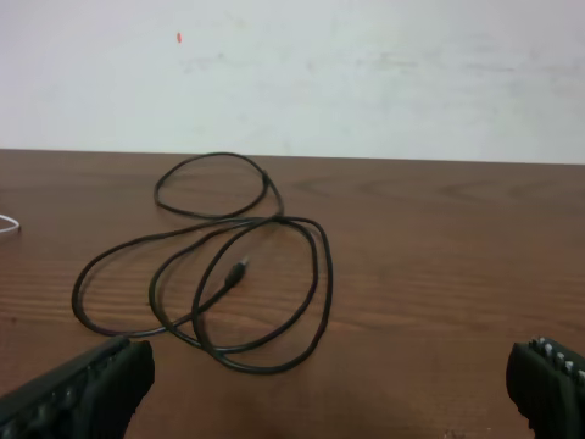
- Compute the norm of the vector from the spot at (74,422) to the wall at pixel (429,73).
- roughly 57.0 centimeters
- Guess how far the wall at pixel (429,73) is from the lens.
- roughly 53.8 centimeters
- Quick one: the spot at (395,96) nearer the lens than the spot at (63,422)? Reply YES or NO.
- NO
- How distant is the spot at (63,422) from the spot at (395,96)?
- roughly 56.2 centimeters
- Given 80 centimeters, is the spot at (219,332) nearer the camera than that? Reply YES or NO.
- YES
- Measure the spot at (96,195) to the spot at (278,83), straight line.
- roughly 28.2 centimeters
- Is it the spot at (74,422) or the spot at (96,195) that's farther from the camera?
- the spot at (96,195)
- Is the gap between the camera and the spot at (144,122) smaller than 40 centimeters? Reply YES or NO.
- NO
